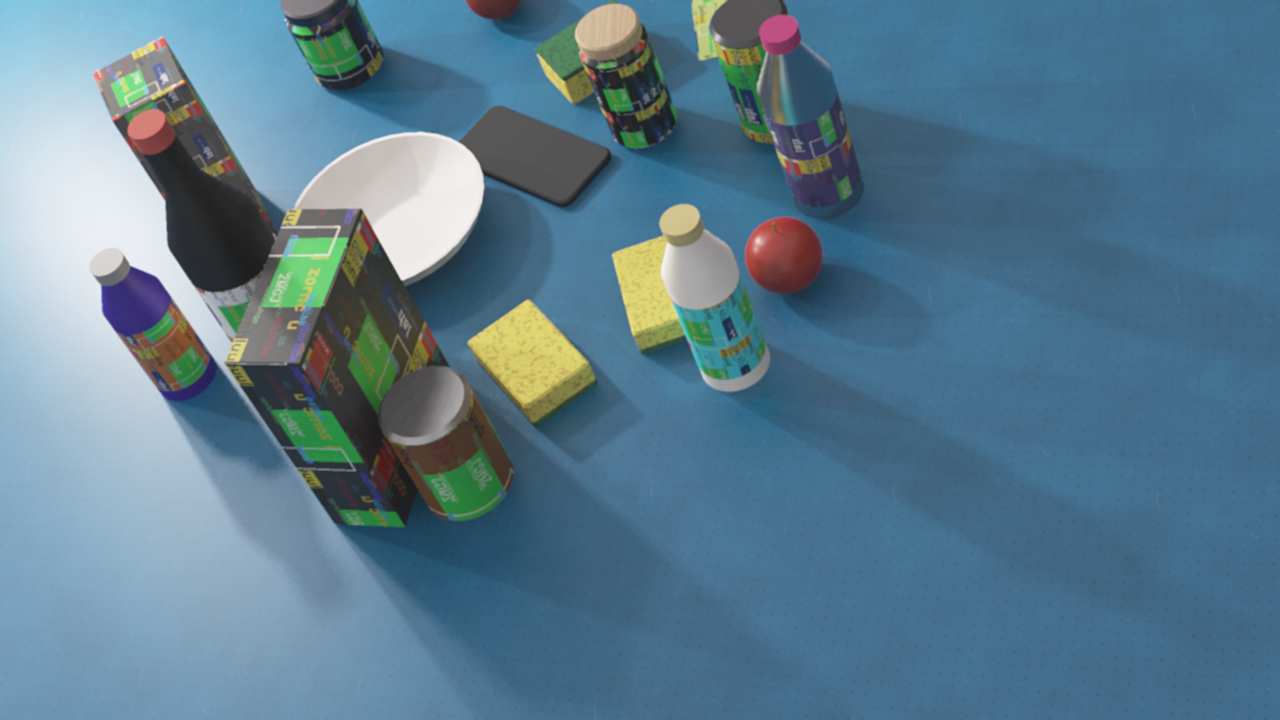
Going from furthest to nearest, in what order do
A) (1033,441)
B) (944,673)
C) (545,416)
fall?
(545,416)
(1033,441)
(944,673)

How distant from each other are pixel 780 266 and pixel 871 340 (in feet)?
0.301

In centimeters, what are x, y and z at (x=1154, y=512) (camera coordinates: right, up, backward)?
(36.0, -10.7, -148.9)

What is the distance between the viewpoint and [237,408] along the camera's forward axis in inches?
70.74

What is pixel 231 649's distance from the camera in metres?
1.639

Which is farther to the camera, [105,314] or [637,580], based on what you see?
[105,314]

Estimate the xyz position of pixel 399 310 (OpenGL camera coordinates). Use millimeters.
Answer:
(-187, 38, -1652)

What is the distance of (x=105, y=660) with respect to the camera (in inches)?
65.63

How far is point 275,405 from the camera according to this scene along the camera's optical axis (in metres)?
1.562

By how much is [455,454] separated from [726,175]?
0.379 m

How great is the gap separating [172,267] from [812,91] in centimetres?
63.8

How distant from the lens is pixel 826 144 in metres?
1.684

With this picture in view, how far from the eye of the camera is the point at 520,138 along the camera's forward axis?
1895 mm

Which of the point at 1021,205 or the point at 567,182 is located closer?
the point at 1021,205

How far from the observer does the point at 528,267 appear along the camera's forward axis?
71.07 inches

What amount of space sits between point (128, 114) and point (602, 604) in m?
0.587

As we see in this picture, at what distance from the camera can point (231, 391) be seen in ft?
5.942
